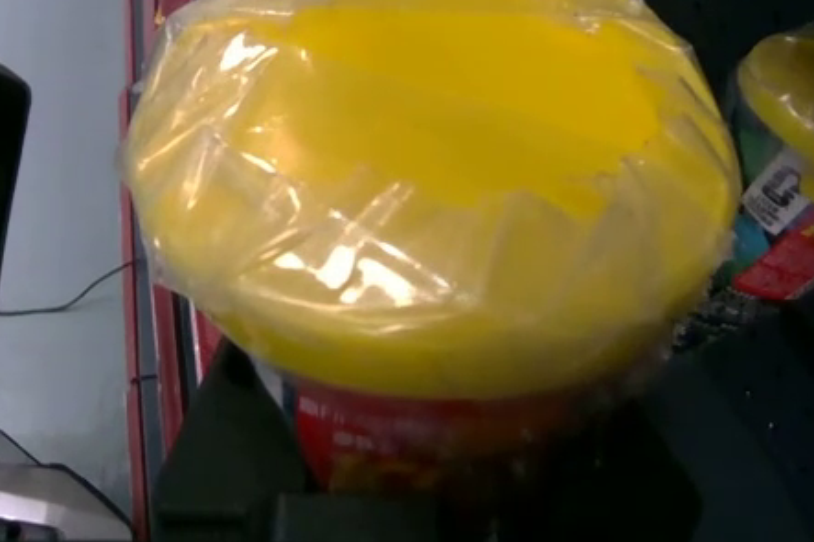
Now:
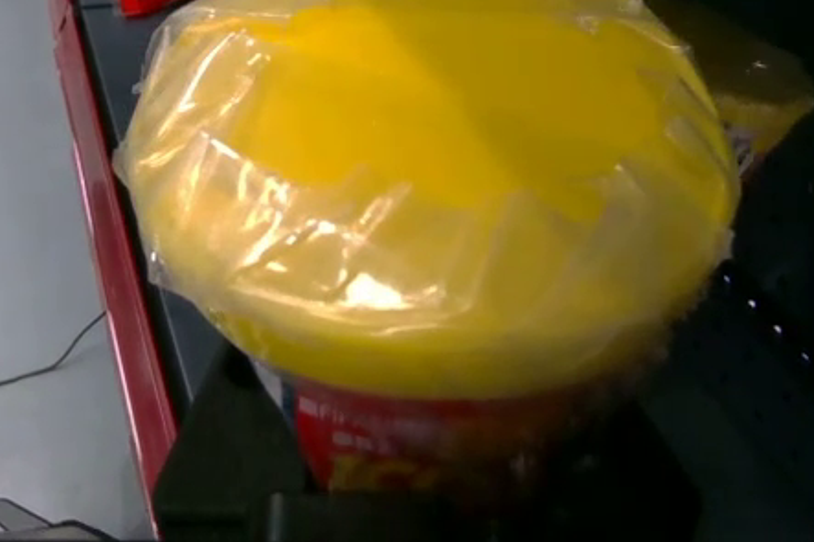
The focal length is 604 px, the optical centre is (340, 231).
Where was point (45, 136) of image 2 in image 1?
[98, 78]
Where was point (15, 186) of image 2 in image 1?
[61, 121]
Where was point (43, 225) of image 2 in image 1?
[81, 165]
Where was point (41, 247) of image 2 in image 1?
[76, 186]
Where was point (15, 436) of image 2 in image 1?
[18, 367]
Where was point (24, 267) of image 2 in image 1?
[56, 203]
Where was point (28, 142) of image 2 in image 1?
[81, 80]
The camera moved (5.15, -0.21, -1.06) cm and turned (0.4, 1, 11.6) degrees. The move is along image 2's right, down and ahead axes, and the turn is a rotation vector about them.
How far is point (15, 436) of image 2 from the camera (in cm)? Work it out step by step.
Same point in image 1: (18, 367)
Lens distortion: small
Corrected for the turn = (18, 367) rotated by (-0.4, -1, -11.6) degrees = (39, 436)
Disparity in x = 39 − 15 = 24 px
Pixels from centre = 39 − 340 = -301 px
Depth = (focal length × move right − pixels from centre × move ahead) ÷ disparity = (604 × 5.15 − (-301) × (-1.06)) ÷ 24 = (3110.6 − 319.06) ÷ 24 = 2791.54 ÷ 24 = 116.3 cm
